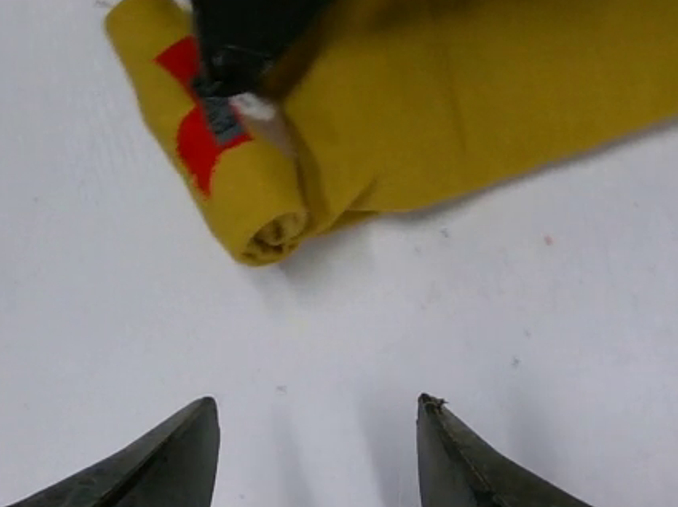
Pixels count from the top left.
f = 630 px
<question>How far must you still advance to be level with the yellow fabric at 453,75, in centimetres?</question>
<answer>Around 10.0 cm forward.</answer>
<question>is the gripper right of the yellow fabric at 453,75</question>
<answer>No</answer>
